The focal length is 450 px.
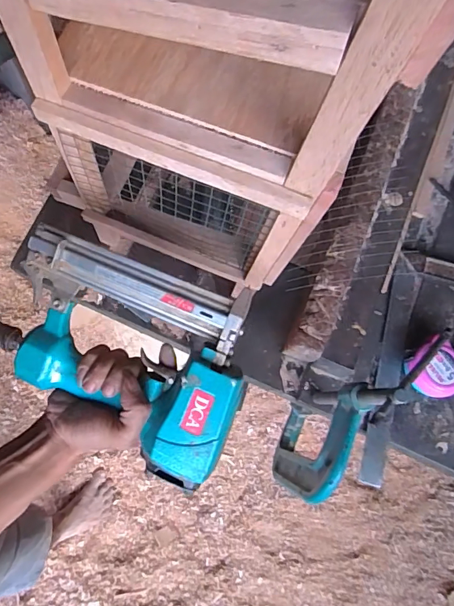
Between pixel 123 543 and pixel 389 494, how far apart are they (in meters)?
0.73

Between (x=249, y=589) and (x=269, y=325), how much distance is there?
952 mm

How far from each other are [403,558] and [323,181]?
1.34m

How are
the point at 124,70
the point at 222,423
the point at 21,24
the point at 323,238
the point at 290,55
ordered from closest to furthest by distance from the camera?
the point at 290,55
the point at 21,24
the point at 124,70
the point at 222,423
the point at 323,238

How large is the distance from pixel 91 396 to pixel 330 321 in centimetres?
30.7

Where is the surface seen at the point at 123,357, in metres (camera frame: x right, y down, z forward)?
(-0.096, 0.048, 0.399)

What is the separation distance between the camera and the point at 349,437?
0.43m

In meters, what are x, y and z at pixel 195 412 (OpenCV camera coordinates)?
(-0.028, 0.087, 0.365)

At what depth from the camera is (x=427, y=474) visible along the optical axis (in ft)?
4.42

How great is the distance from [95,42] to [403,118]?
479 mm

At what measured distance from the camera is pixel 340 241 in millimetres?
586

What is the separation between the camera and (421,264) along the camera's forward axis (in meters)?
0.66

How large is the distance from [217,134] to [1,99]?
1261mm

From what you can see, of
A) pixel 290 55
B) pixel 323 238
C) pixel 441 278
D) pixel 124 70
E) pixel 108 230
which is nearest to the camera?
pixel 290 55

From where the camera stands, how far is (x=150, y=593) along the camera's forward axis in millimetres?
1164

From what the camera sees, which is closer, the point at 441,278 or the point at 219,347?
the point at 219,347

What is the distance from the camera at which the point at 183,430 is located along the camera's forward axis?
1.201 feet

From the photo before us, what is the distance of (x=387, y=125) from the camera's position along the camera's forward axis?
64.0 cm

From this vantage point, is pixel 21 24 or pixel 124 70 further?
pixel 124 70

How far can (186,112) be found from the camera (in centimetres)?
30.3

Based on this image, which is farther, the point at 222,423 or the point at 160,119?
the point at 222,423

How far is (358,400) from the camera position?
0.44 metres

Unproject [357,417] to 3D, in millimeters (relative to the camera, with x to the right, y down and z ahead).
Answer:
(115, 103, 440)
